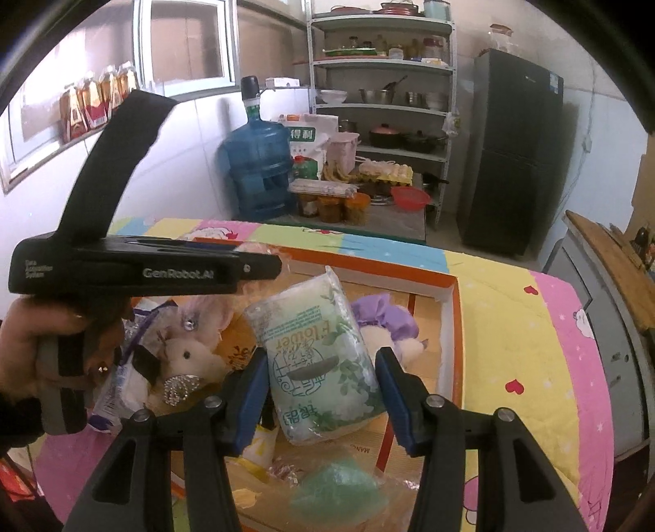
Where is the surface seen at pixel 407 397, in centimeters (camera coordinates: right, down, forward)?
(2.9, 4.0, 7.9)

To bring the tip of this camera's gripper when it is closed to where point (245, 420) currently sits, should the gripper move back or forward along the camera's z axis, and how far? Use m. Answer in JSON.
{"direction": "back", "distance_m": 0.055}

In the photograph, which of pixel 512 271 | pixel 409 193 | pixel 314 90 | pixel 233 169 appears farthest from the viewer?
pixel 314 90

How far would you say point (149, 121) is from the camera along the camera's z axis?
0.250 feet

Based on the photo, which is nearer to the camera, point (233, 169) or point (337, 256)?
point (337, 256)

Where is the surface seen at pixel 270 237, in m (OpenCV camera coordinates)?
(-0.073, -0.066, 0.332)

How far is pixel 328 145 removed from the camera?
115.5 centimetres

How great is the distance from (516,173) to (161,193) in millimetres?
1901

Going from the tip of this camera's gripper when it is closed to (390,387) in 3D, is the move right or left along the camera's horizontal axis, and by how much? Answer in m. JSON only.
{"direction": "right", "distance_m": 0.025}

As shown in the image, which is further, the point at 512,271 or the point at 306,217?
the point at 306,217

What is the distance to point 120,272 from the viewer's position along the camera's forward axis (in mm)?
77

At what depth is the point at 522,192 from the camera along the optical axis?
48.26 inches

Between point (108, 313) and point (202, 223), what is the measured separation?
330 mm

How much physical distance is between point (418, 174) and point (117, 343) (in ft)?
5.027

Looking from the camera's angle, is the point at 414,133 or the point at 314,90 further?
the point at 414,133

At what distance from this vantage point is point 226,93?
74.9cm

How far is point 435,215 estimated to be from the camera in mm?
1807

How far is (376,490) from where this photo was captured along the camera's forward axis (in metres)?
0.085

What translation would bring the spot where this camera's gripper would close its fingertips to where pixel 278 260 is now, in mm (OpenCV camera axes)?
(-35, -56, 54)

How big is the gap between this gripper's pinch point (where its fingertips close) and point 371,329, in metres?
0.053

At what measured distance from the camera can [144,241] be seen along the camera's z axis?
11.5 centimetres

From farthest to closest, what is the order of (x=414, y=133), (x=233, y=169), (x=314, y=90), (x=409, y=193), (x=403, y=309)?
1. (x=414, y=133)
2. (x=314, y=90)
3. (x=409, y=193)
4. (x=233, y=169)
5. (x=403, y=309)

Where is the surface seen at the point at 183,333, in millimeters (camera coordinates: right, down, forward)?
(-107, 36, 167)

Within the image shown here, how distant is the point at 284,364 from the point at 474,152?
1.889 meters

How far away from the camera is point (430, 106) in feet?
4.644

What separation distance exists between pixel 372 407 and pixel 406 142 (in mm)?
1902

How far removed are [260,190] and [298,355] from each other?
956 mm
